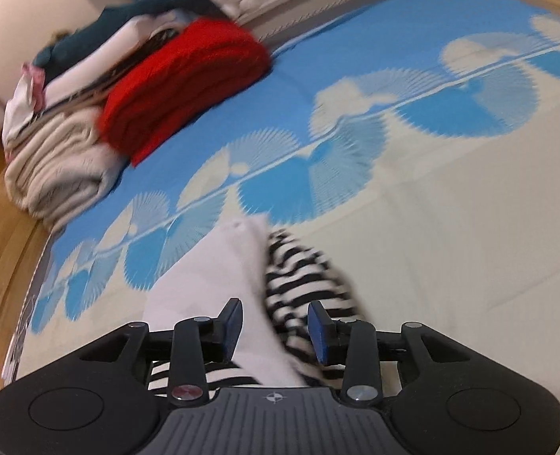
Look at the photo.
- Determine whether the point at (x=470, y=162) is located at a distance greater than 67 cm from the camera. True or false?
- False
- Determine whether the point at (x=360, y=62) is located at a distance greater than 40 cm from the camera. True or false?
- True
- Determine whether the point at (x=400, y=302) is located at a distance greater than 33 cm from the camera. True or false?
- False
- Determine whether the point at (x=339, y=17) is located at a distance greater than 200 cm from the camera. True or false?
- False
